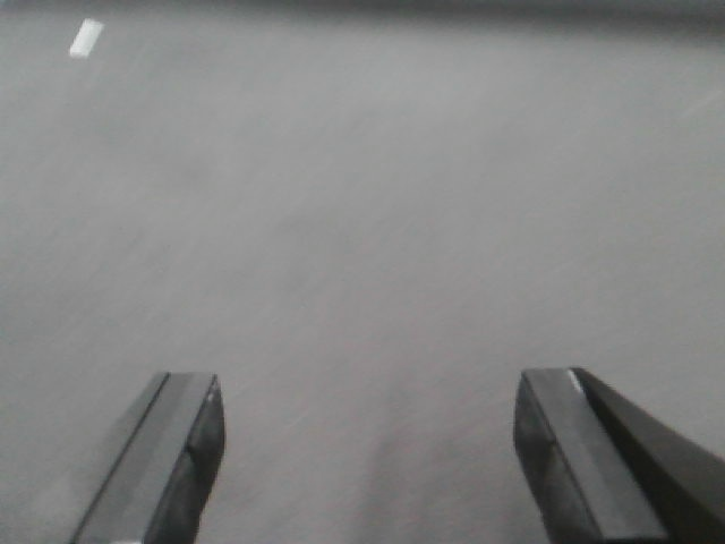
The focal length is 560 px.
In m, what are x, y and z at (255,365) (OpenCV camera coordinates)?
(-0.080, 0.085, 0.417)

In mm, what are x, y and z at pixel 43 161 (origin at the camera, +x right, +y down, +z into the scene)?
(-347, -98, 612)

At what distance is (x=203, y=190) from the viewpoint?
0.56m

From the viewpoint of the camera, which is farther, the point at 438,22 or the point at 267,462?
the point at 438,22

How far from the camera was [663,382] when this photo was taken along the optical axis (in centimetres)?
38.9

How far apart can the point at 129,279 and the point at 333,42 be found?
45.8 centimetres

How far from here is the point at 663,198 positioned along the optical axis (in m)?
0.52

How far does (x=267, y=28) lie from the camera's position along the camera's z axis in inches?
32.22

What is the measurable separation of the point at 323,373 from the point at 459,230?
18.5 centimetres

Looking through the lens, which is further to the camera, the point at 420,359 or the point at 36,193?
the point at 36,193

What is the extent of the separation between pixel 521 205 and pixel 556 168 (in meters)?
0.07

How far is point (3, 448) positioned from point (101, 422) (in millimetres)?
64

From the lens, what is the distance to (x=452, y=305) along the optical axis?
17.56 inches

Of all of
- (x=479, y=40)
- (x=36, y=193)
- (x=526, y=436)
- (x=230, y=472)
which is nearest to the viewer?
(x=526, y=436)

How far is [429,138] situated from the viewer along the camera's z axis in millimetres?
604

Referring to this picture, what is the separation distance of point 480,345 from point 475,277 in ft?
0.22

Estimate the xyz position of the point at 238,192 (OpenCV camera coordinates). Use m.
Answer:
(-0.125, -0.060, 0.560)

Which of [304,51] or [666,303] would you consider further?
[304,51]

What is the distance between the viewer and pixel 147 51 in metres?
0.78

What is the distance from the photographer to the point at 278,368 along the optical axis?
1.359ft

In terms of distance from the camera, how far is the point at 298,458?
36.6 centimetres

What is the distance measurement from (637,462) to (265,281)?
0.41 meters

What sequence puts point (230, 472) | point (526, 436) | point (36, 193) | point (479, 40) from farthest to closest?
point (479, 40)
point (36, 193)
point (230, 472)
point (526, 436)
